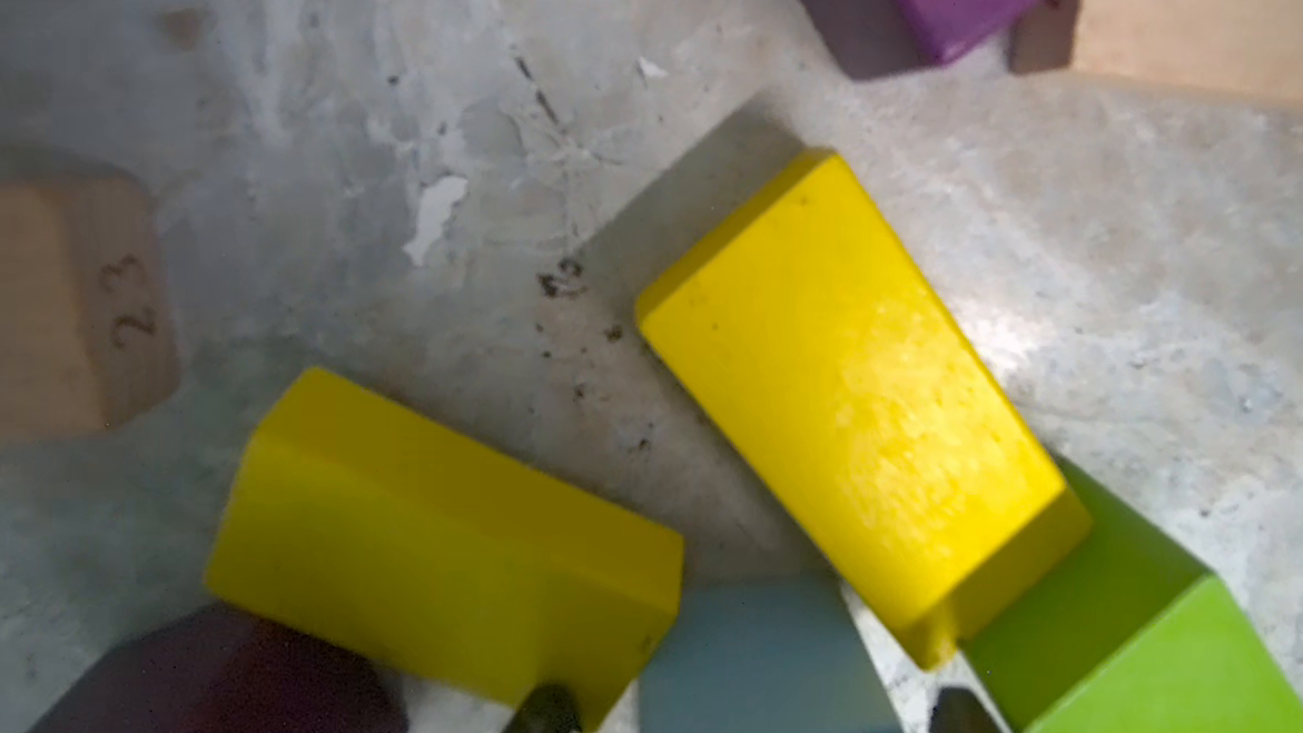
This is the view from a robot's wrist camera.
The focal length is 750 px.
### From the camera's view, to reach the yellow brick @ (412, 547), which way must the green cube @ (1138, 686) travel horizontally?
Left.

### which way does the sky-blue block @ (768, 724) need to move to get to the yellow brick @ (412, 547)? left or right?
Left.

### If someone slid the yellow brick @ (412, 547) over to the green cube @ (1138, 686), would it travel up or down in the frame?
Down.

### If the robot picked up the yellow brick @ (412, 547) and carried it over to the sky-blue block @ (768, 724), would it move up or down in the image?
Down.

